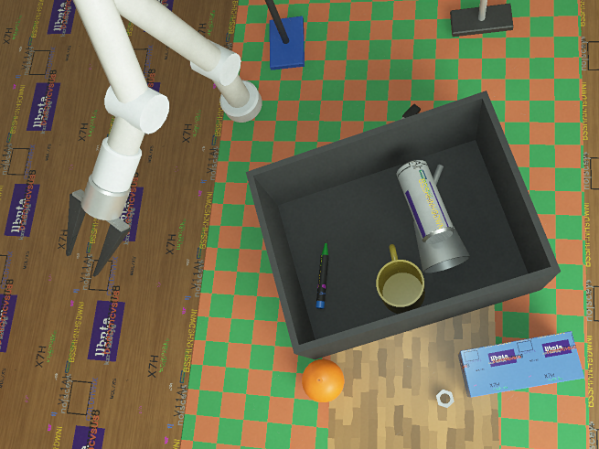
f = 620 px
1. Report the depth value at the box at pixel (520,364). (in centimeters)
around 91.6 centimetres
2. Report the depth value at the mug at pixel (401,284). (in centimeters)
around 107.3 centimetres
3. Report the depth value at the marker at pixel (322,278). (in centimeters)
around 109.3 centimetres
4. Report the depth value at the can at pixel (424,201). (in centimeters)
around 97.9 centimetres
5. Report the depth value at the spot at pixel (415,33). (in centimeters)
around 119.8 centimetres
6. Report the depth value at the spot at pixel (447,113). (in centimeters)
around 97.9 centimetres
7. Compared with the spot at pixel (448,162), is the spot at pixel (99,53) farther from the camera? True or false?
false
